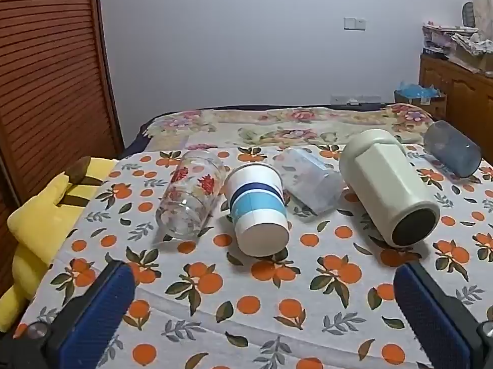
Prompt: To slide the grey-blue tumbler away from the centre of the photo, which side of it should I push, left or right? Return JSON.
Response: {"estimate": "left"}

Prompt: In a depth image where larger numbers mean farther from the camera, which would have the larger value, the grey-blue tumbler or the white paper cup? Return JSON.
Response: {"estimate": "the grey-blue tumbler"}

Prompt: If the two objects were slid sideways until they lined up along the camera's line of sight, which would be blocked from view, the grey-blue tumbler or the white paper cup? Return JSON.
Response: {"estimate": "the grey-blue tumbler"}

Prompt: If the grey-blue tumbler and the white paper cup were packed in a box in reverse order from how the photo shows them, which side would the grey-blue tumbler be on, right or left? Return JSON.
Response: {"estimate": "left"}

Prompt: In a frame centered on the white paper cup with image x pointing right, is the x coordinate of the cream faceted mug positive or negative? Return JSON.
Response: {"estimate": "positive"}

